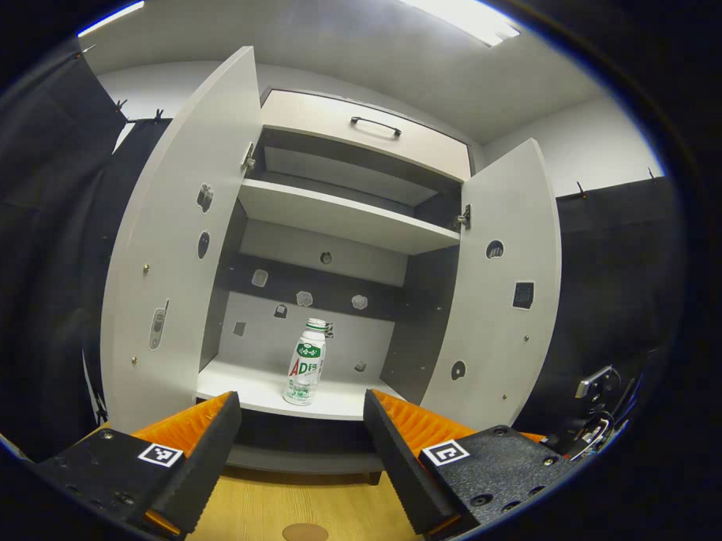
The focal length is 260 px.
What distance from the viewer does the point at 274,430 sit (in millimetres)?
510

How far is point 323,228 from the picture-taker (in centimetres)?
63.6

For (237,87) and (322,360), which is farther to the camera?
(322,360)

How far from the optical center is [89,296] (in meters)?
0.509

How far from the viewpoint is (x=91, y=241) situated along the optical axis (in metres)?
0.517

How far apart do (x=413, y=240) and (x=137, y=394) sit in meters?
0.595

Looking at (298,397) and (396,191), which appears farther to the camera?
(396,191)

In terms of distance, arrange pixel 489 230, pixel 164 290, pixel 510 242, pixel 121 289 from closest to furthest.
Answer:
1. pixel 121 289
2. pixel 164 290
3. pixel 510 242
4. pixel 489 230

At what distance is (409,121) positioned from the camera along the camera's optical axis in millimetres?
507

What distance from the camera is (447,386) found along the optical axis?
414 millimetres

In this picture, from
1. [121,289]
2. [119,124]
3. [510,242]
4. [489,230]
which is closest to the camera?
[121,289]

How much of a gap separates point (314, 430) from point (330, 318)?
1.242 feet

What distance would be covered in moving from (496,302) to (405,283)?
14.78 inches

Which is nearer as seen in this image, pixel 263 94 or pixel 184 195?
pixel 184 195

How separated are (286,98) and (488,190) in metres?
0.489

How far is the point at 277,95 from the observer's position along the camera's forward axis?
0.425 meters

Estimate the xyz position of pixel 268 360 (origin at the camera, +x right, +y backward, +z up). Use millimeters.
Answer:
(-243, -617, -282)

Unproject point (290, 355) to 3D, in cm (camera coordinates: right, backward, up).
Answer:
(-18.5, -63.9, -26.7)

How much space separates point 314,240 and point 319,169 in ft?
0.731

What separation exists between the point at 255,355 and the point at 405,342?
1.343 ft

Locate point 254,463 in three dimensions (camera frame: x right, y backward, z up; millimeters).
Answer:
(-192, -350, -472)

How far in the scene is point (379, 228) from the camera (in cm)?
54.9

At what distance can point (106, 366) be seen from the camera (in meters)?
0.101
